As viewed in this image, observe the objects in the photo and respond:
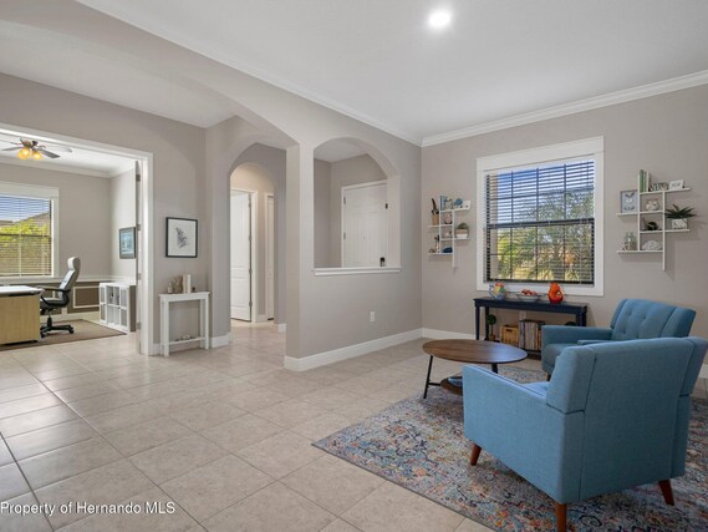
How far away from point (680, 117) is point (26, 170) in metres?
9.39

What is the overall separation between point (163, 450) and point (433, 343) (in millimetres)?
2099

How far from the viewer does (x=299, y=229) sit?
4.08 meters

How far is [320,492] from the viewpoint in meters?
1.97

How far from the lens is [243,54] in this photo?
3.35 metres

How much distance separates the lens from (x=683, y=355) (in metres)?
1.70

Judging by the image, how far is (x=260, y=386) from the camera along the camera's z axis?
3.57 metres

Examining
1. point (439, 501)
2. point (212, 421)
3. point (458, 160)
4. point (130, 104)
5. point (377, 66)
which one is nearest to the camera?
point (439, 501)

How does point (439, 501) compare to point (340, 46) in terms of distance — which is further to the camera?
point (340, 46)

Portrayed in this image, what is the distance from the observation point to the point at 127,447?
2.40 meters

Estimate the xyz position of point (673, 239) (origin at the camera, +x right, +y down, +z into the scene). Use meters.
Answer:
(3.07, -0.25, 3.87)

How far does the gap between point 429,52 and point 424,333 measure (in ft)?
12.1

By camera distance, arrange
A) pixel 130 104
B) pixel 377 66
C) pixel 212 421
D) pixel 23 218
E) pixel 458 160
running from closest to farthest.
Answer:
1. pixel 212 421
2. pixel 377 66
3. pixel 130 104
4. pixel 458 160
5. pixel 23 218

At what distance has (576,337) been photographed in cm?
347

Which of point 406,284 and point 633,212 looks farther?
point 406,284

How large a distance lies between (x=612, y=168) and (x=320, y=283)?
332 cm

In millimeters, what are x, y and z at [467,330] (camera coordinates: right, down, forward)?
(1500, 858, 5301)

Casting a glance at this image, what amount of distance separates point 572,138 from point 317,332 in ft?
11.7

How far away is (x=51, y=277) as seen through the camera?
7.23 metres

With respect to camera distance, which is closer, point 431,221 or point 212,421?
point 212,421

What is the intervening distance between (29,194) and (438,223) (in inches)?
279

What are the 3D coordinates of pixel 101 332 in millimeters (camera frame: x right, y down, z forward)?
(-4048, 1054, 6289)

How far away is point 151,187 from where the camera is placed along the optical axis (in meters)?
4.70
